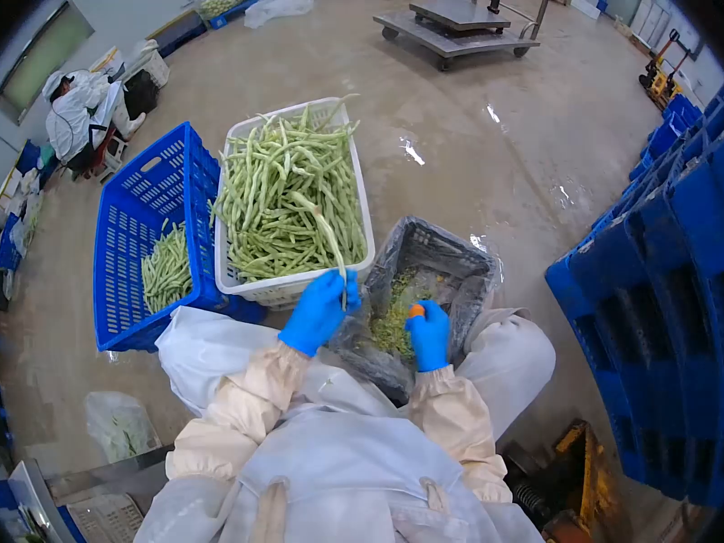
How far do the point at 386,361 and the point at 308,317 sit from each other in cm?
37.7

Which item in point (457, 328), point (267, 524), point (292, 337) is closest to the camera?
point (267, 524)

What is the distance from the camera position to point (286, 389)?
0.346m

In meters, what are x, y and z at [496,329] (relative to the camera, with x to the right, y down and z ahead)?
(0.237, 0.099, 0.441)

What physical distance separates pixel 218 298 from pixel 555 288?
95.5 centimetres

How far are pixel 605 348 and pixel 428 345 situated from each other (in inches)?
26.35

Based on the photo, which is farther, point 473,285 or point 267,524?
point 473,285

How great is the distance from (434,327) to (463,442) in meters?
0.184

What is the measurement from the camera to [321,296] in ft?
1.296

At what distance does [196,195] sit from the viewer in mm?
631

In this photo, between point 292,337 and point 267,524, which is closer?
point 267,524

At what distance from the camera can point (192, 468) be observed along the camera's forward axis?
0.660 feet

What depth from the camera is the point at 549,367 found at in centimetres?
34.5

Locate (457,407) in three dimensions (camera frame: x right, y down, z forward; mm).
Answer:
(138, 193, 348)

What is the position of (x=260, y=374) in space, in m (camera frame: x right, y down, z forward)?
(-0.133, 0.133, 0.330)

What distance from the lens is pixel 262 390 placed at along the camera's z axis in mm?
325

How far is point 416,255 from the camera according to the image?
0.795 meters

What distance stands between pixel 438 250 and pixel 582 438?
0.722 metres

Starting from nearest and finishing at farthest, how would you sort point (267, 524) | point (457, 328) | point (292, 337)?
1. point (267, 524)
2. point (292, 337)
3. point (457, 328)

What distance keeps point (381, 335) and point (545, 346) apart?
49.2 cm

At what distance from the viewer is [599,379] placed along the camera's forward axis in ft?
2.013

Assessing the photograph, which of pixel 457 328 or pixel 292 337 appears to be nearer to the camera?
pixel 292 337

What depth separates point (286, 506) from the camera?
15.8 cm
